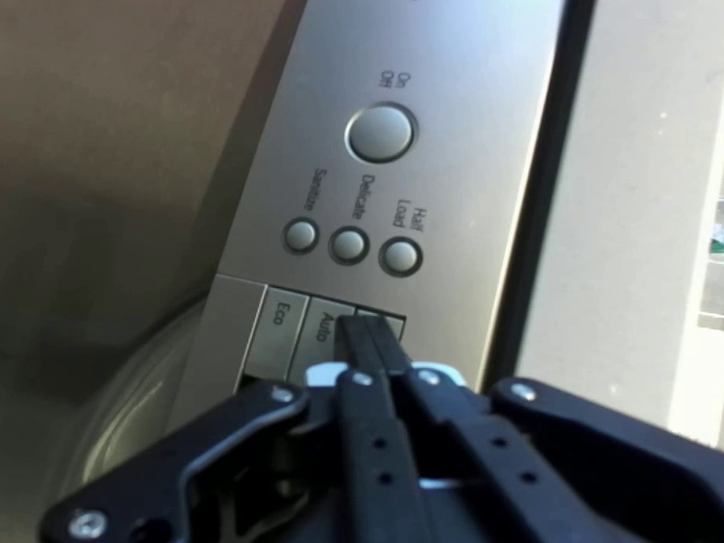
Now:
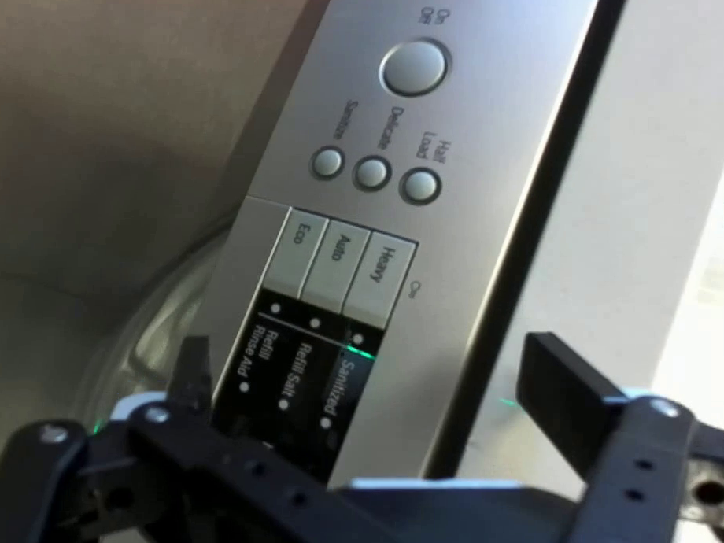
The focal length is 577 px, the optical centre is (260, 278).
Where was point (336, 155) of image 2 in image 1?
[309, 227]
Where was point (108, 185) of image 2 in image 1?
[44, 237]
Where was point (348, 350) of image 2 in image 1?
hidden
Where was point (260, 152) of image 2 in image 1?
[225, 224]
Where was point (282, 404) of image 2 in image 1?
hidden
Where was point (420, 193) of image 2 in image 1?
[401, 265]
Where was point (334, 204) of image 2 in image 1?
[313, 279]
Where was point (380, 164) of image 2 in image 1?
[356, 235]
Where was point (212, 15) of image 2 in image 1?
[141, 59]
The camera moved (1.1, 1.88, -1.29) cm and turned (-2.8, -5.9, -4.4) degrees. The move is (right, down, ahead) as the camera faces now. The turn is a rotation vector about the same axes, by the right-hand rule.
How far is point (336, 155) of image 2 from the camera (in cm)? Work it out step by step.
In image 1: (309, 227)
Lens distortion: small
Corrected for the turn = (309, 227) rotated by (2.8, 5.9, 4.4) degrees = (375, 204)
Parallax in y = 204 - 155 = 49 px
Pixels from centre = 204 - 278 = -74 px
Depth = (focal length × move down - pixels from centre × move ahead) / parallax = (577 × 1.88 - (-74) × (-1.29)) / 49 = (1084.76 - 95.46) / 49 = 989.3 / 49 = 20.2 cm
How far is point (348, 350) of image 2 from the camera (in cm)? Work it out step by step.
In image 1: hidden, so can't triangulate
Estimated depth ≈ 18.5 cm
